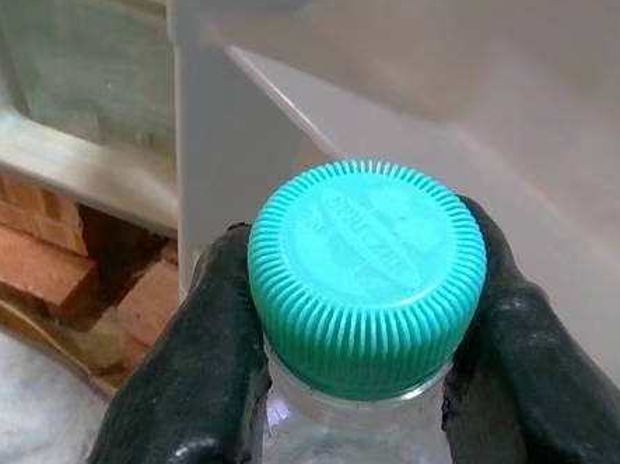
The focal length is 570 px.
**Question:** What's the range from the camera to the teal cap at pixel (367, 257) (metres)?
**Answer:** 0.072m

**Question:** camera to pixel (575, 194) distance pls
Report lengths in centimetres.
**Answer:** 24.2cm

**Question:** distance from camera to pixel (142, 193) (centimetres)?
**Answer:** 73.9cm

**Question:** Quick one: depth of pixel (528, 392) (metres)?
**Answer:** 0.061m

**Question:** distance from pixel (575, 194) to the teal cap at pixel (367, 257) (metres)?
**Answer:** 0.202m

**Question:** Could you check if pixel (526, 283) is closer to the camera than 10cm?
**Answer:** yes

